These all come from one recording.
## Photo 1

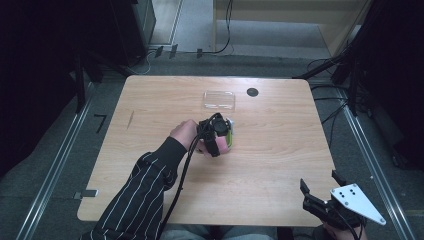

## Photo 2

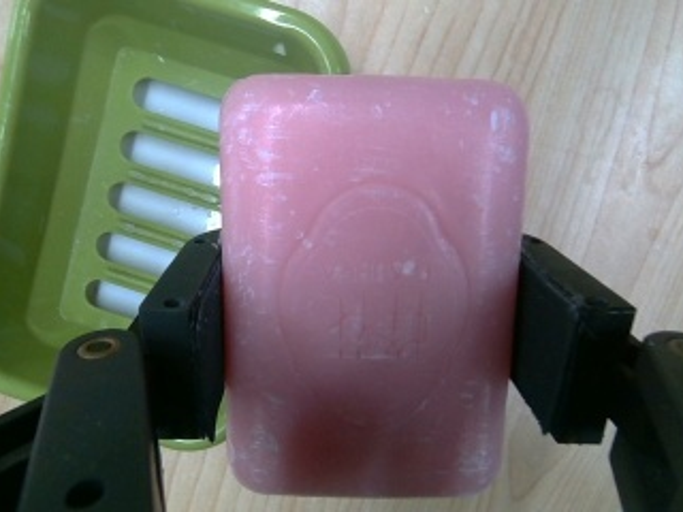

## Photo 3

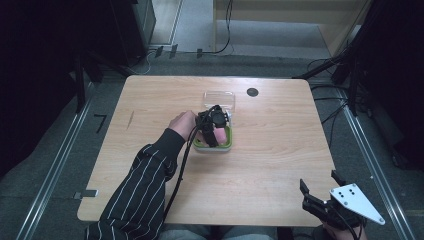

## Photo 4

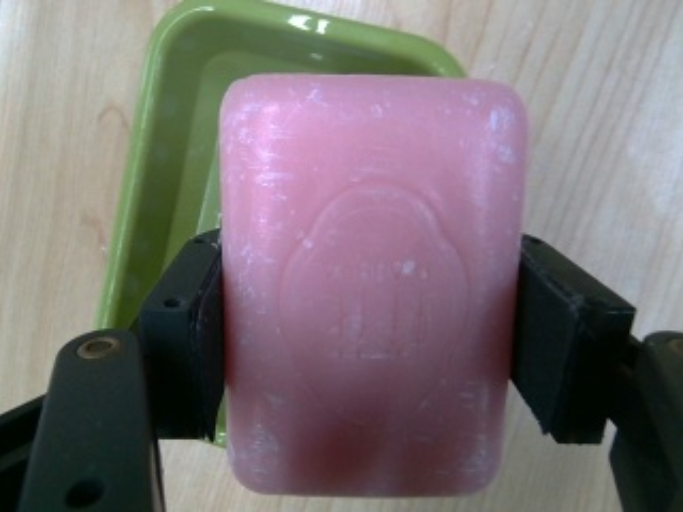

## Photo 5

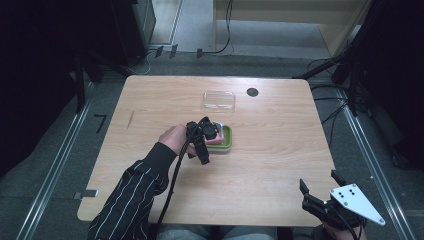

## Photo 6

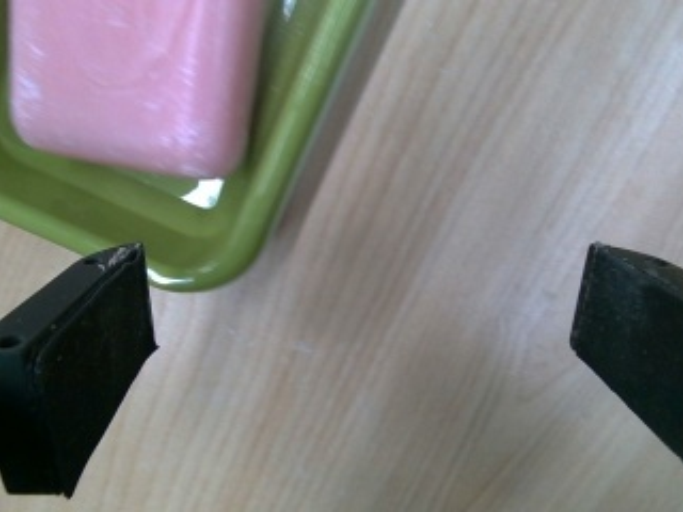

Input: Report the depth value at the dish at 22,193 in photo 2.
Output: 124mm.
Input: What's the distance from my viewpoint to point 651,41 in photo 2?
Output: 151mm.
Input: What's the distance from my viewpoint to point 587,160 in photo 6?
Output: 141mm.
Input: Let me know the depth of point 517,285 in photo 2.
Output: 73mm.
